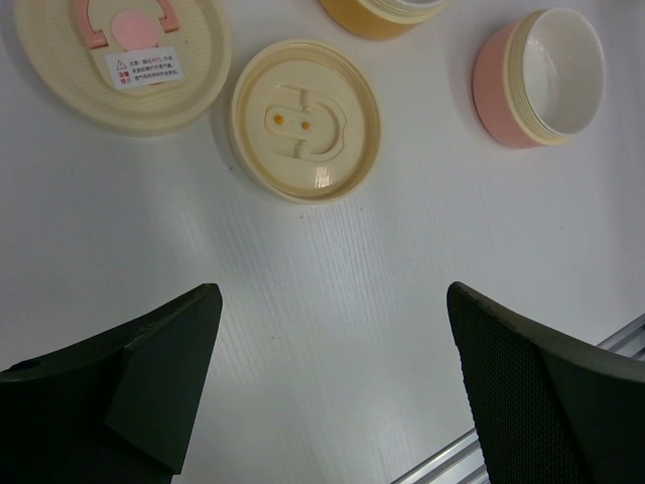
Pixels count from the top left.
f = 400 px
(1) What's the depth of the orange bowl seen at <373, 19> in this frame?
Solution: 27.8 cm
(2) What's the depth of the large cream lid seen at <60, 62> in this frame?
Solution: 21.8 cm
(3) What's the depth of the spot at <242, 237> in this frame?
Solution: 27.9 cm
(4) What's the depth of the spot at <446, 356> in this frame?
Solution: 36.6 cm
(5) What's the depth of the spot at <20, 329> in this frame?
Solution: 22.7 cm
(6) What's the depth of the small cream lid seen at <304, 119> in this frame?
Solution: 28.9 cm
